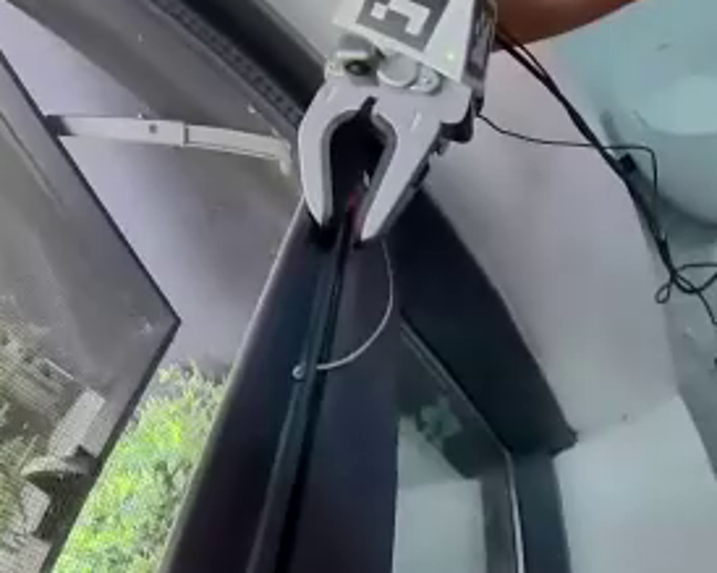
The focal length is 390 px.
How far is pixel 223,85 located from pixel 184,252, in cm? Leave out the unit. 30
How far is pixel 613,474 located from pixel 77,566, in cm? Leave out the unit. 93
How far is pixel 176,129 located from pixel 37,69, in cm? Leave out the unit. 21
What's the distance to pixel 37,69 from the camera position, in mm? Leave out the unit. 402
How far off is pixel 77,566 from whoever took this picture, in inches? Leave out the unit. 14
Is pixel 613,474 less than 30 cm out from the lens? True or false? False.
